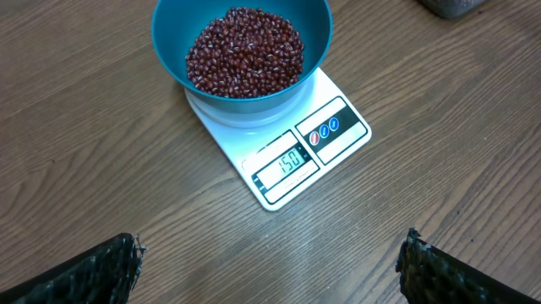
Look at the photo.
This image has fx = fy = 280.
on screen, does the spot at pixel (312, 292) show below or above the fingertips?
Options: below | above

below

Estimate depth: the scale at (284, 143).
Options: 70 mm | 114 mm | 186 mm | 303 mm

303 mm

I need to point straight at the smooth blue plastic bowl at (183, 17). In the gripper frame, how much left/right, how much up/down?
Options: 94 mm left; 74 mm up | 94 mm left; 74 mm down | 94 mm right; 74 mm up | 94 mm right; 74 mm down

94 mm left; 74 mm up

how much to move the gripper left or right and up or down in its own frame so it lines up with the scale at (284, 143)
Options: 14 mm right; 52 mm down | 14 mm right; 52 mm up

14 mm right; 52 mm down

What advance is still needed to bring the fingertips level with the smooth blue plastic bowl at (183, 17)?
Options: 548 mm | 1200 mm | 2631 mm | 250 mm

250 mm

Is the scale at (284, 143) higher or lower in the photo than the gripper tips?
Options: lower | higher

higher

